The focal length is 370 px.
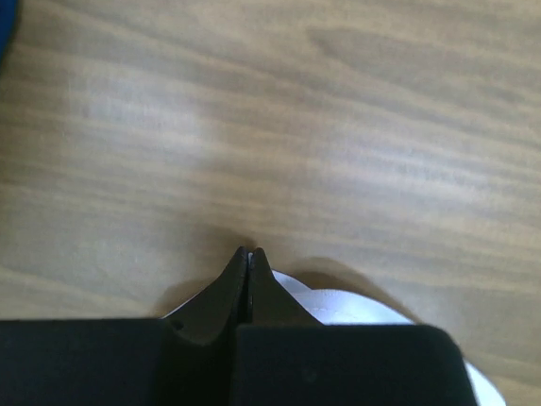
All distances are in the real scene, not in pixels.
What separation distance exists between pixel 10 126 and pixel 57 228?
0.04 metres

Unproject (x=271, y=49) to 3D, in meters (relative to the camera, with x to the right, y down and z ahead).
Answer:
(0.000, -0.056, 0.135)

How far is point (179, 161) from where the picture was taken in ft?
0.46

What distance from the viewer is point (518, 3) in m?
0.14

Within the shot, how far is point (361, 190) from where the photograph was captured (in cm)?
15.0

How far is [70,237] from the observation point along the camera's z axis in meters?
0.14

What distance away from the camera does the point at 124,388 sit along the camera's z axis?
0.03 metres

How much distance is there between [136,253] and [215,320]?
0.08 metres

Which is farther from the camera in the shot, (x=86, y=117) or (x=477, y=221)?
(x=477, y=221)

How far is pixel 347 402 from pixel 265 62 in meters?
0.13

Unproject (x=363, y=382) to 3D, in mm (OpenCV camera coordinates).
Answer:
(8, 15, 30)

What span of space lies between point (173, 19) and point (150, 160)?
51mm

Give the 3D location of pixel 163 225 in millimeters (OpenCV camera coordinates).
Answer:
(-43, 9, 147)

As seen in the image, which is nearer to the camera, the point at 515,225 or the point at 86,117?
the point at 86,117

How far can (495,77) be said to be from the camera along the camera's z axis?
144mm

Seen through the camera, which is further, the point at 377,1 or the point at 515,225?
the point at 515,225

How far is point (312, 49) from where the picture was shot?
5.37 inches

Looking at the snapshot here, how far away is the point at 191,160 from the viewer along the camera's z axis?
14.2 centimetres

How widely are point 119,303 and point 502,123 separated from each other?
173mm

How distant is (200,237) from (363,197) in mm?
68

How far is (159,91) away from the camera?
0.14 meters
